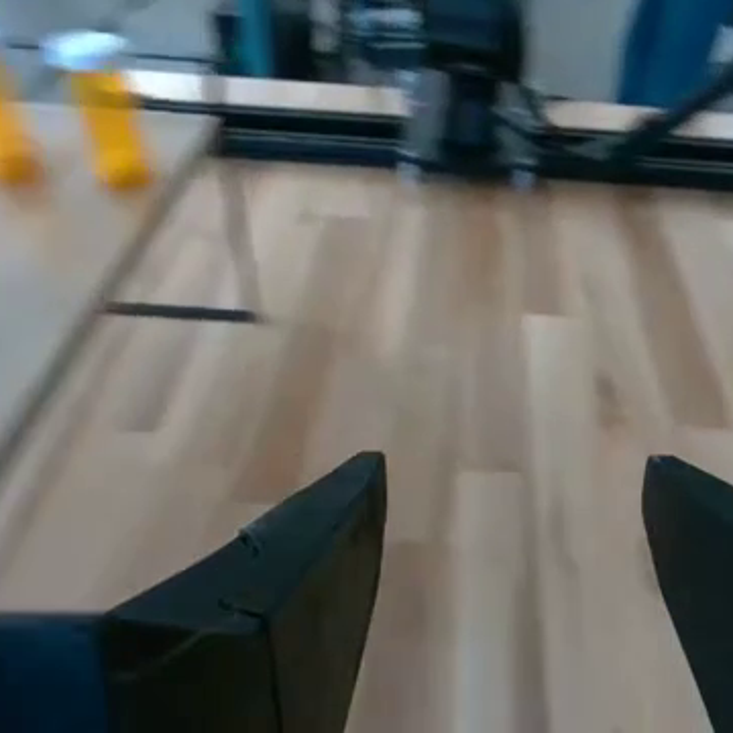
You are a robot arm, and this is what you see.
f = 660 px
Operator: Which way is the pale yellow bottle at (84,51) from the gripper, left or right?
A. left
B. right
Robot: A. left
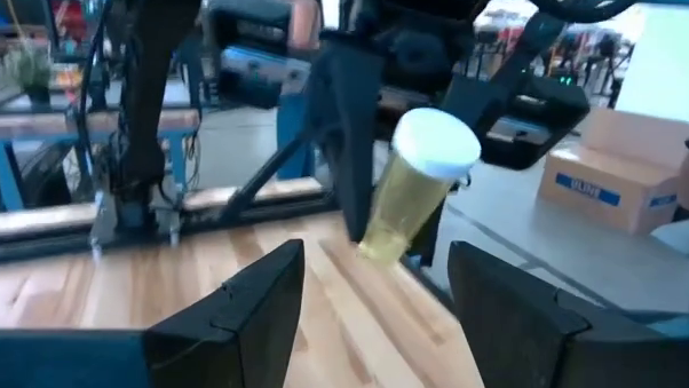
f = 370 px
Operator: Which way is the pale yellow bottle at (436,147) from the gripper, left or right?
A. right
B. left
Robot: A. right
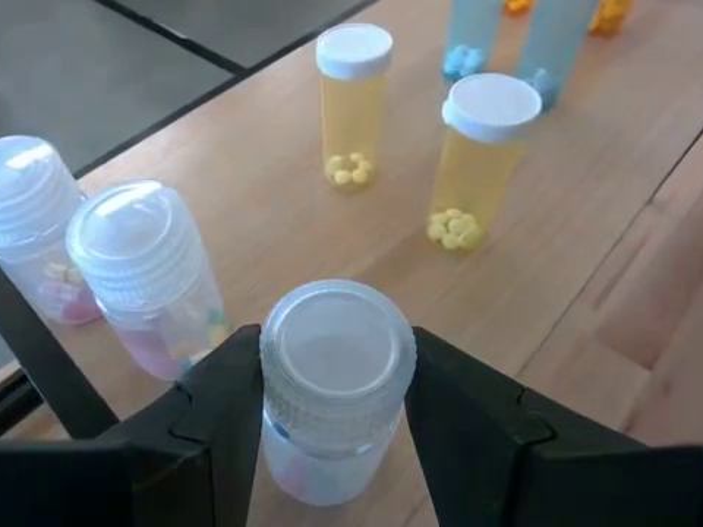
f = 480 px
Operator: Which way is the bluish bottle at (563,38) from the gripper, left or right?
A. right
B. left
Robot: A. right
